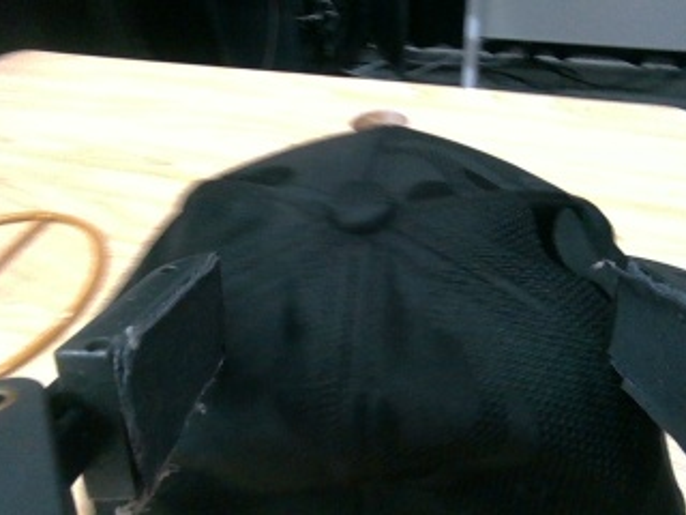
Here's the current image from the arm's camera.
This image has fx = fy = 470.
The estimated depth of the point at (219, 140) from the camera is 40.8 cm.
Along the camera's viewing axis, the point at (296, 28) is 149.4 cm out.
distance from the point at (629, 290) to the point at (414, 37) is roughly 224.0 cm
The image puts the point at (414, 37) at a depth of 207.2 cm.
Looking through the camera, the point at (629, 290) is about 8.3 cm away.
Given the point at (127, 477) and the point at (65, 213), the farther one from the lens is the point at (65, 213).
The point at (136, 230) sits 32.3 cm from the camera.
